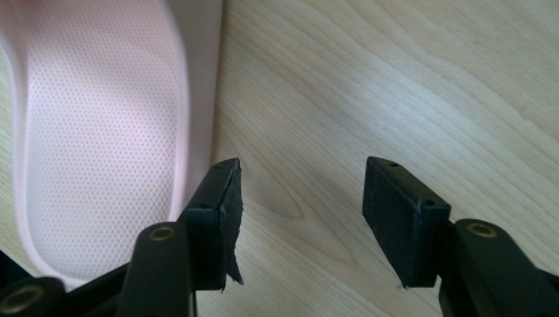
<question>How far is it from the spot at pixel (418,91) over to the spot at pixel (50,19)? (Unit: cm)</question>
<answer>19.4</answer>
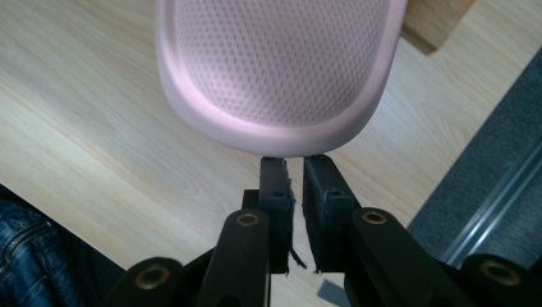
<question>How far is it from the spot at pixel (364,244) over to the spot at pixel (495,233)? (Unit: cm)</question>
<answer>124.5</answer>
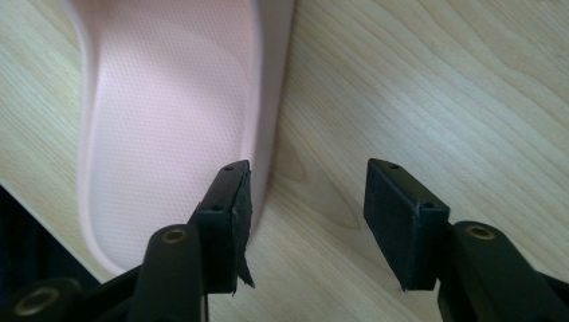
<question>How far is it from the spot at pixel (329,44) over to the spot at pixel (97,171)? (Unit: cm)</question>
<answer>13.3</answer>
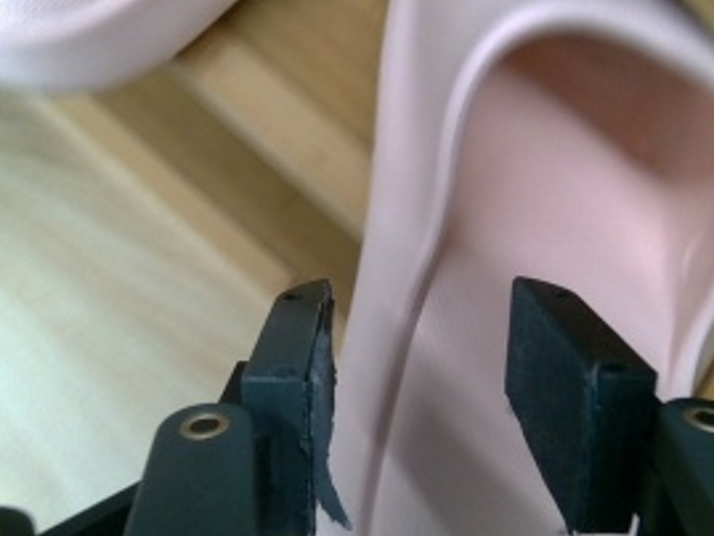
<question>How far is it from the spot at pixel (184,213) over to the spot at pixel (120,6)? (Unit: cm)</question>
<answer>21.7</answer>
